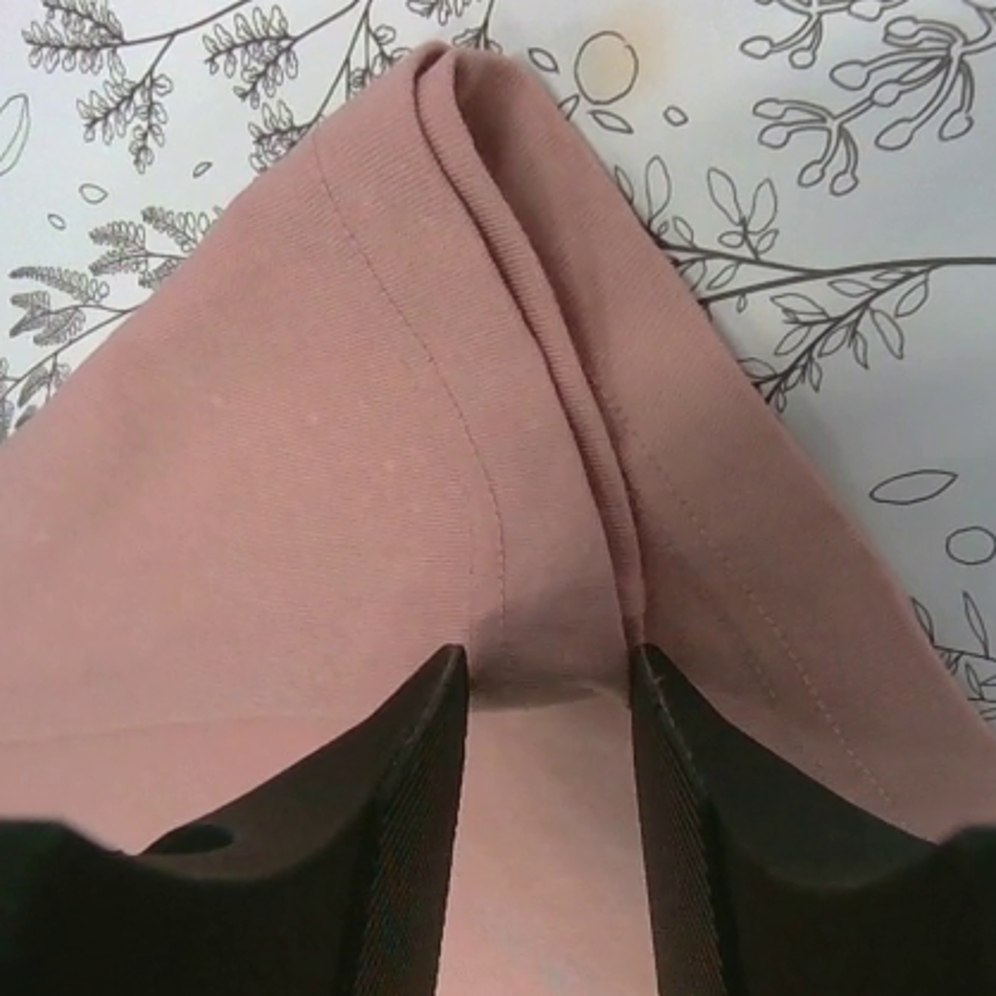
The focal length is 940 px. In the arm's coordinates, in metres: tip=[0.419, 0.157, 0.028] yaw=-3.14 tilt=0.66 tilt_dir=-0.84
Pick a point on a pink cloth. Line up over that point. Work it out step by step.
Pink cloth: at (425, 411)
Where the gripper would land: (568, 647)
Gap right in the image ~ -0.028 m
Gap up in the image ~ 0.037 m
Image right, in the arm's axes = (cos(yaw), sin(yaw)) = (cos(-3.14), sin(-3.14)) = (-1.000, -0.002)
Image up, in the arm's axes = (-sin(yaw), cos(yaw)) = (0.002, -1.000)
Move = gap right * image right + gap up * image up = -0.028 * (-1.000, -0.002) + 0.037 * (0.002, -1.000) = (0.028, -0.037) m
Target = tip + move = (0.419, 0.157) + (0.028, -0.037) = (0.447, 0.120) m
Length of the move = sqrt(0.028**2 + (-0.037)**2) = 0.046 m
Already lined up (within 0.02 m)? 0.046 >= 0.02, so no
